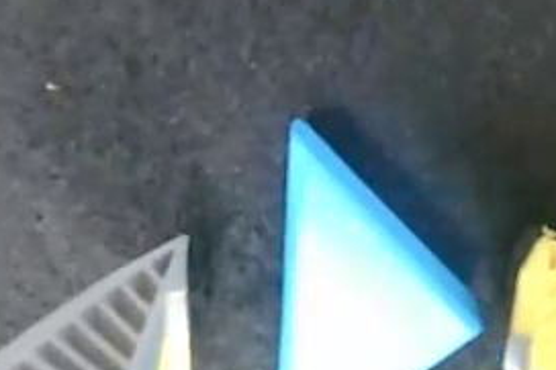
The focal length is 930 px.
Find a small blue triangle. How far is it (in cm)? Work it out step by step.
Pixel: (379, 311)
Edge pixels: (285, 294), (475, 302)
Span in the image = sqrt((475 - 285)**2 + (302 - 294)**2) = 190 px
Actual span ~ 2.3 cm
Distance = focal length * actual span / span in the image = 930 * 2.3 / 190 = 11.3 cm
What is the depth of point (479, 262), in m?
0.11
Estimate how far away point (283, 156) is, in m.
0.11
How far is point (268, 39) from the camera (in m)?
0.10
